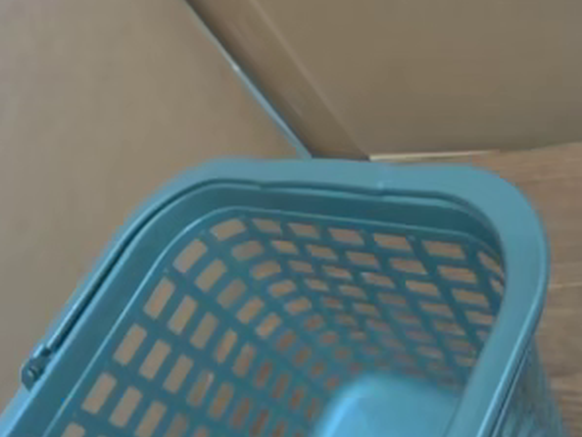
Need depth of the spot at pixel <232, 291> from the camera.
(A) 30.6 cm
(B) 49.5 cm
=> (B) 49.5 cm
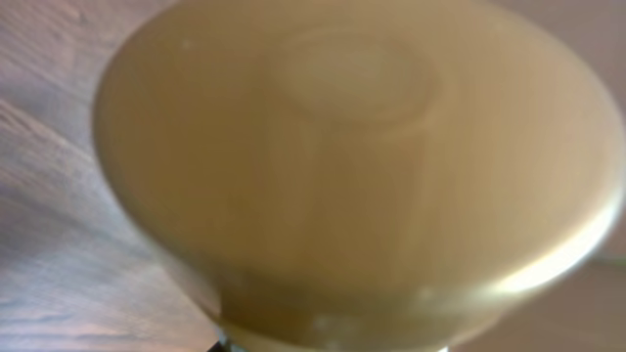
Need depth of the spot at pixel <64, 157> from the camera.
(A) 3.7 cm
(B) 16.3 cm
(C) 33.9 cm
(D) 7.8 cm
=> (C) 33.9 cm
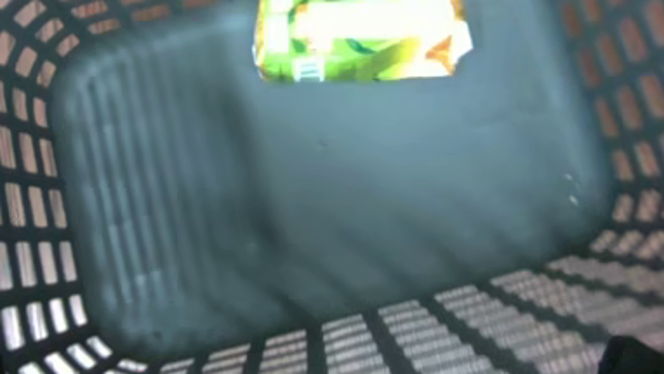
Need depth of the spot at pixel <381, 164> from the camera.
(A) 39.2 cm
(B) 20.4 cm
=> (A) 39.2 cm
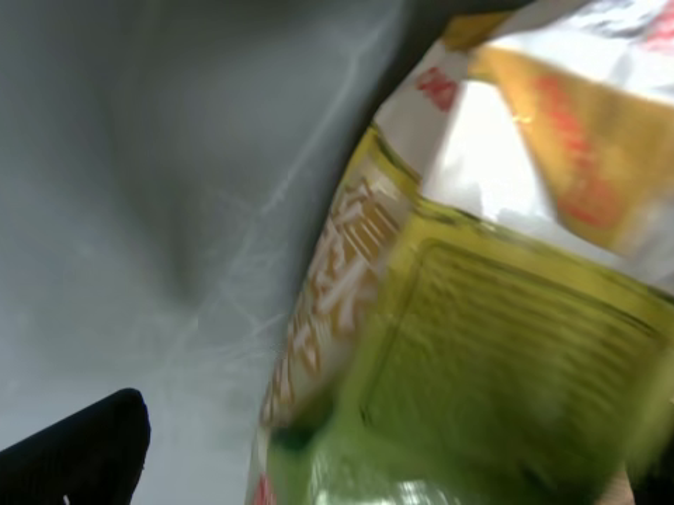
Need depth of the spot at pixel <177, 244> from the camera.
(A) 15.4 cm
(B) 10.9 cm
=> (B) 10.9 cm
